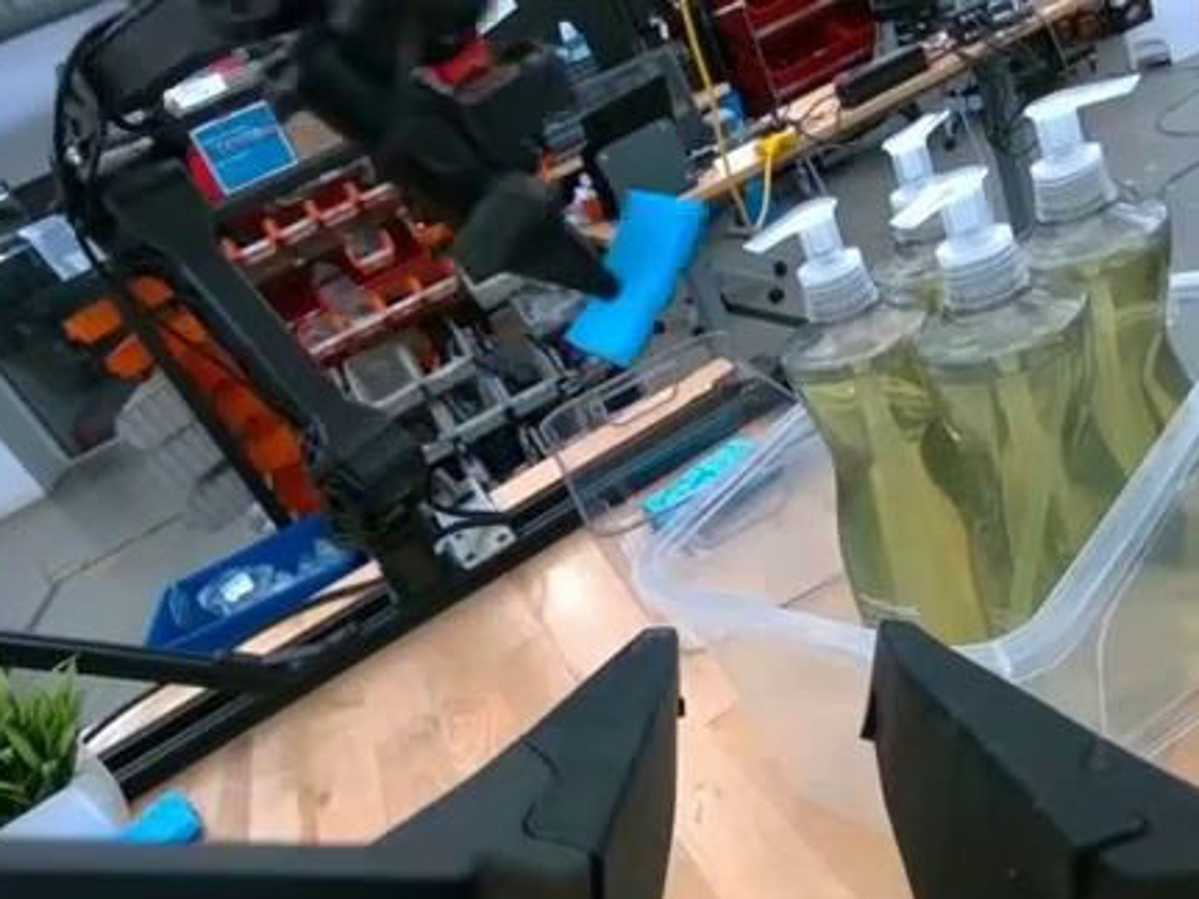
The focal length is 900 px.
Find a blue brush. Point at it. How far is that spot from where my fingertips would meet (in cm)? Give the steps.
Where the fingertips would meet: at (765, 661), depth ≈ 10.9 cm
Blue brush: at (660, 224), depth ≈ 53.7 cm
Ahead = object depth − fingertip depth = 53.7 − 10.9 = 42.8 cm
Right of the fingertips ≈ -2.1 cm
Down from the fingertips ≈ -18.8 cm
Straight-line distance = √(ahead² + right² + down²) = √(42.8² + (-2.1)² + (-18.8)²) = 46.8 cm
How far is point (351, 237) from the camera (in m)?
2.634
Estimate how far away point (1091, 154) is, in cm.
33.6
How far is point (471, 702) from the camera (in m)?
0.625
